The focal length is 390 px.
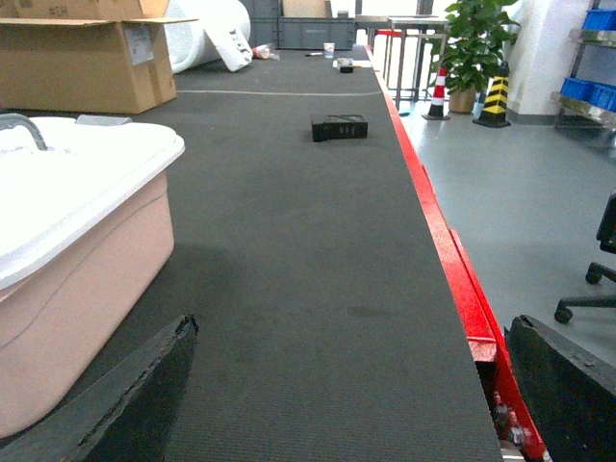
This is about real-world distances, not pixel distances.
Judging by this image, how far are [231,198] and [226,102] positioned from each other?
77.3 centimetres

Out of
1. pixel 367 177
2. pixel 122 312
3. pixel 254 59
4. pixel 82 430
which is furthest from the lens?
pixel 254 59

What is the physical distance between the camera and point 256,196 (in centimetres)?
67.1

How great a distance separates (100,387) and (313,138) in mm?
920

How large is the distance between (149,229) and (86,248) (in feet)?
0.358

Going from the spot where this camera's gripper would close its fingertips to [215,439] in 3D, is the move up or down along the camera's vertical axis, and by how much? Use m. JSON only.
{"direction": "down", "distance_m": 0.130}

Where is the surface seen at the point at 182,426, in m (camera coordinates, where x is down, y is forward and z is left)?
(0.148, 0.305, 0.103)

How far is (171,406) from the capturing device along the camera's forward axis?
0.300ft

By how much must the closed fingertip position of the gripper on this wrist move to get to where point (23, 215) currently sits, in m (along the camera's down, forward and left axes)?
(-0.040, 0.167, 0.210)

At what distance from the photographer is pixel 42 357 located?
0.283 m

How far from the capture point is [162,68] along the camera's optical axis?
1.268m

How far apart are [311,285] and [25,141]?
0.334 meters

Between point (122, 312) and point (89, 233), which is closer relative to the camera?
point (89, 233)

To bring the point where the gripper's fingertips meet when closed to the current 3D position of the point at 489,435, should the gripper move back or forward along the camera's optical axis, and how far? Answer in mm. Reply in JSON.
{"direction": "forward", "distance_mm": 196}

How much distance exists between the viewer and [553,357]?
0.266 ft

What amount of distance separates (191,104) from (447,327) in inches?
46.58

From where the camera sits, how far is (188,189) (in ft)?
2.299

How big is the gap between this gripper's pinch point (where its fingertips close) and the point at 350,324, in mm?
306

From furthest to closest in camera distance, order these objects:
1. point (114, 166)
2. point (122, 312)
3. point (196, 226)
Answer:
point (196, 226)
point (122, 312)
point (114, 166)

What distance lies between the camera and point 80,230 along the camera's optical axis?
11.09 inches

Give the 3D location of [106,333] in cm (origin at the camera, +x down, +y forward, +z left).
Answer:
(8.7, 35.8, 19.2)

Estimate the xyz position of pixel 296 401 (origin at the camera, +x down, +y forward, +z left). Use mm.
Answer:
(135, 323, 14)

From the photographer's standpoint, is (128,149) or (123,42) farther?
(123,42)

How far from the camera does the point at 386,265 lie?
1.605 feet

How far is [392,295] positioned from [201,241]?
0.273 meters

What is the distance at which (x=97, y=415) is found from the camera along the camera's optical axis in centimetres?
6.9
